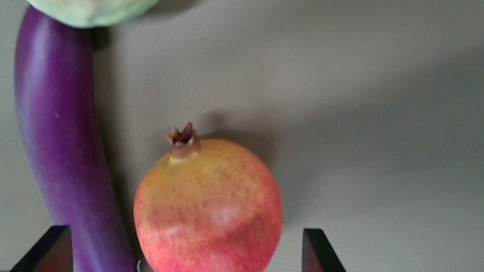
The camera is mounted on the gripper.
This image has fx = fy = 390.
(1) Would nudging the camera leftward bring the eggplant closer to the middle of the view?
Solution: Yes.
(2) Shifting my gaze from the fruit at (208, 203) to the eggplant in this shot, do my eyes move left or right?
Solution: Left.
